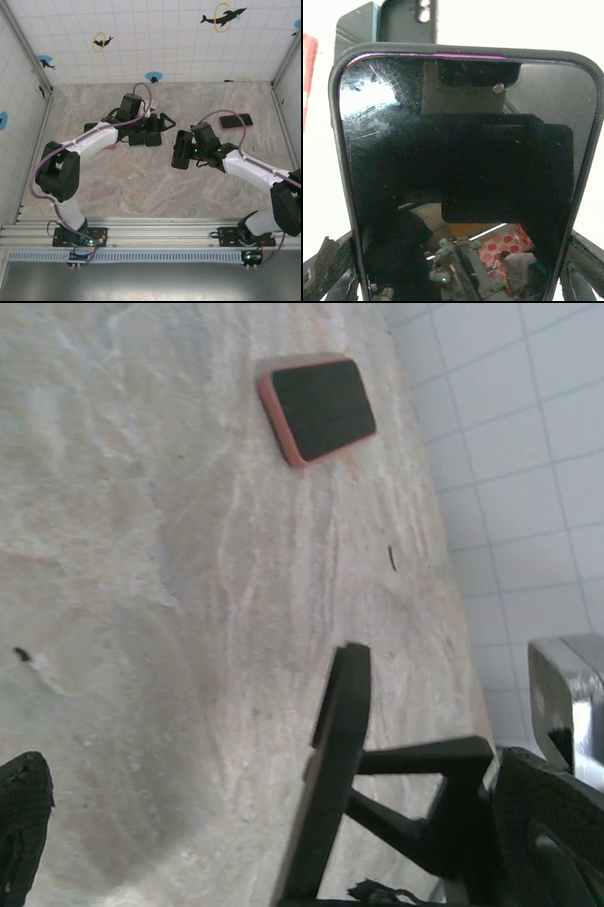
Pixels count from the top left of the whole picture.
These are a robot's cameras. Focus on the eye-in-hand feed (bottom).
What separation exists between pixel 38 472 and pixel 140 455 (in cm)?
6.1

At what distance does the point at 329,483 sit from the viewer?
41.7cm

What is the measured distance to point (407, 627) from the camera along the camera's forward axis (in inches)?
19.36

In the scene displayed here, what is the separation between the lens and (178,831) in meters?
0.26

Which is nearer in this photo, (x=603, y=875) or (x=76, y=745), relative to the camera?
(x=603, y=875)

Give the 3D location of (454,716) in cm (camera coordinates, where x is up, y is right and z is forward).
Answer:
(-12.2, 16.7, 55.2)

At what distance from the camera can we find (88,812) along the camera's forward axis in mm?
222

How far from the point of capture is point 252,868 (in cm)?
29.6

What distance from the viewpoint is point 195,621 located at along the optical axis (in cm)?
28.6

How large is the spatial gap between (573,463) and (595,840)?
0.59 m

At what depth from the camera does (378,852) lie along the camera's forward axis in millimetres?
402

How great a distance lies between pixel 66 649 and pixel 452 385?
564 millimetres

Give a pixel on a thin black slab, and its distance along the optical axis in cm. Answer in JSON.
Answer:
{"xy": [333, 781], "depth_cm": 13.7}

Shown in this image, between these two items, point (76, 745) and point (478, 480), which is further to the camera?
point (478, 480)

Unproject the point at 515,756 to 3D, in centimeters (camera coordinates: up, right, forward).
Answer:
(-2.7, 3.8, 9.1)

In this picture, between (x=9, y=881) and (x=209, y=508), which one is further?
(x=209, y=508)

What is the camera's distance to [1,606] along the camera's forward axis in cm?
20.3

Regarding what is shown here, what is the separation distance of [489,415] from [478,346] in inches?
3.11
